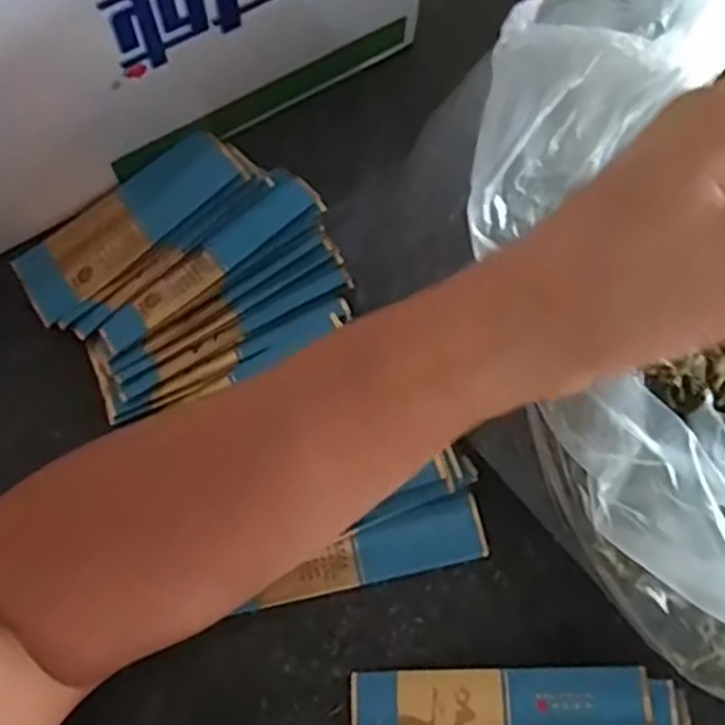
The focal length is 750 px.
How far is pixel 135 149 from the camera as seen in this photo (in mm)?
409

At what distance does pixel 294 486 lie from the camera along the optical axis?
0.239 m

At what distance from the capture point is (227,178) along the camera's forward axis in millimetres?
394

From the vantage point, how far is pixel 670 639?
9.72 inches

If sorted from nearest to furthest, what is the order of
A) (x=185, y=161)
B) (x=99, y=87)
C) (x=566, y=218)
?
(x=566, y=218)
(x=99, y=87)
(x=185, y=161)

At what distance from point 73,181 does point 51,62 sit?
78mm

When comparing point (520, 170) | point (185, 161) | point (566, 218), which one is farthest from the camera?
point (185, 161)

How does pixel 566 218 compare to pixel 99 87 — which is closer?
pixel 566 218

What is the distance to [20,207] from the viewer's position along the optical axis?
1.297ft

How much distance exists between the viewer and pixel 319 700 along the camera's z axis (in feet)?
1.116

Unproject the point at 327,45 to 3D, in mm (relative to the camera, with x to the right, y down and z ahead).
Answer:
(-19, -176, 425)

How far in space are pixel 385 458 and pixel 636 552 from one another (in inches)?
3.44

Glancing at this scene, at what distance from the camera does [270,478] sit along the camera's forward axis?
0.236 meters

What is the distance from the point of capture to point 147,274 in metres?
0.390

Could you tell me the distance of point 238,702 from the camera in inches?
13.29

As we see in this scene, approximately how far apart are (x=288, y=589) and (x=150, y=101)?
0.252 meters

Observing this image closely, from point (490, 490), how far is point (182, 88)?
25.8 centimetres

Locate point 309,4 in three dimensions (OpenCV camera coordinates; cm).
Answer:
(-2.7, -18.4, 39.5)

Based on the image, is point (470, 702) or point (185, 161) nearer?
point (470, 702)

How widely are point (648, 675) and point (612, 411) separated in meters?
0.133

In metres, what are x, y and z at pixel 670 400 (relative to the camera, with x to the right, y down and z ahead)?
(0.110, 0.014, 0.266)

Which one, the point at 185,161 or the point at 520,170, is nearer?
the point at 520,170
